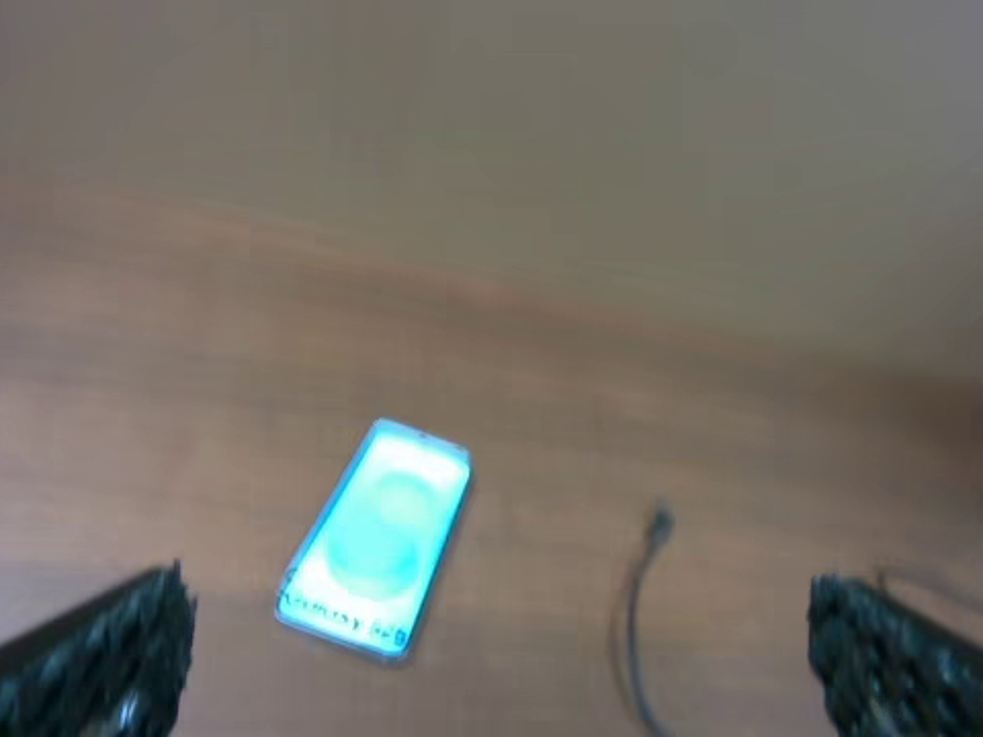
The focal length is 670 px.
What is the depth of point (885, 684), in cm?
8.0
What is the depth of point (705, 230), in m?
0.666
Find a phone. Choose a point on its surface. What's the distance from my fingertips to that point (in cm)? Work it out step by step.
Where the fingertips would meet: pixel (507, 605), depth ≈ 9.5 cm
Phone: pixel (377, 537), depth ≈ 36.5 cm
Forward = object depth − fingertip depth = 36.5 − 9.5 = 27.0 cm
Right of the fingertips ≈ -7.4 cm
Down from the fingertips ≈ 5.8 cm
Straight-line distance = √(forward² + right² + down²) = √(27.0² + (-7.4)² + 5.8²) = 28.6 cm
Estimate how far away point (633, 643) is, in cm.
36.4
